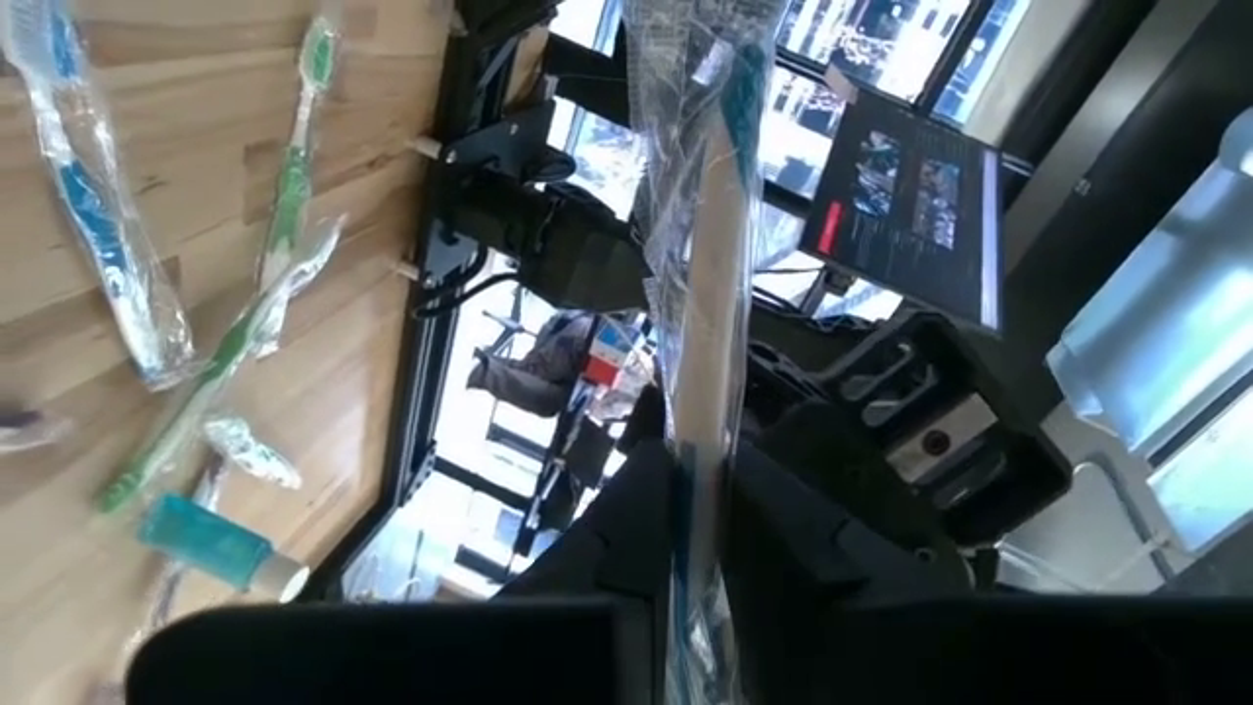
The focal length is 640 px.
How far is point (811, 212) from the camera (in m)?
0.97
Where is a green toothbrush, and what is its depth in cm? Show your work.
Pixel: (177, 431)
Opposite edges: (113, 512), (340, 217)
Size in pixels = √((340 − 113)² + (512 − 217)²) = 372 px
Physical size ≈ 19.1 cm
Depth = focal length × physical size ÷ size in pixels = 640 × 19.1 ÷ 372 = 32.9 cm
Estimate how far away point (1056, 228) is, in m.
2.78
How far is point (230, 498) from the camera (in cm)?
41.3
